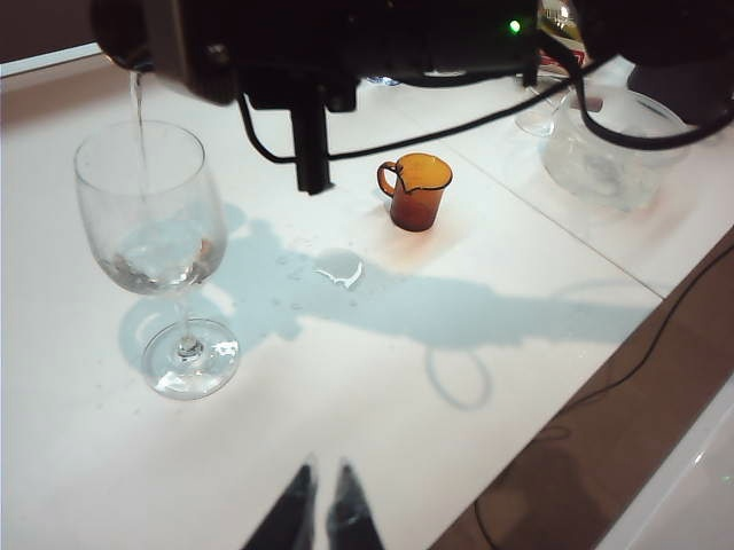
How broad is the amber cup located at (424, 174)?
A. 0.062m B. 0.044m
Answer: A.
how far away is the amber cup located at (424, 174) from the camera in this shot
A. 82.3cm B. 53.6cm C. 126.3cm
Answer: B.
